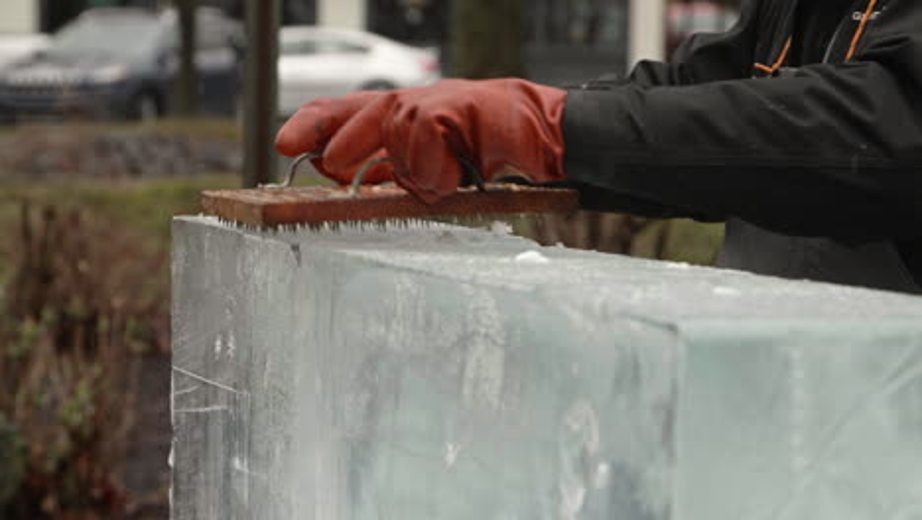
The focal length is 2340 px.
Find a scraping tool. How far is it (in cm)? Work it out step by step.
Position in the image: (375, 201)
Edges: (201, 201), (576, 201)
Size in pixels = 576 − 201 = 375 px
Physical size ≈ 27.3 cm
Distance = focal length × physical size ÷ size in pixels = 2340 × 27.3 ÷ 375 = 170.4 cm
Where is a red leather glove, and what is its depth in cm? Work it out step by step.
Position in the image: (438, 132)
Edges: (278, 136), (560, 130)
Size in pixels = √((560 − 278)² + (136 − 130)²) = 282 px
Physical size ≈ 19.9 cm
Distance = focal length × physical size ÷ size in pixels = 2340 × 19.9 ÷ 282 = 165.1 cm
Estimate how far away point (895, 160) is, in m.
1.669
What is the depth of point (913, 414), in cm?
144.0
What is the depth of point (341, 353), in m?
1.632
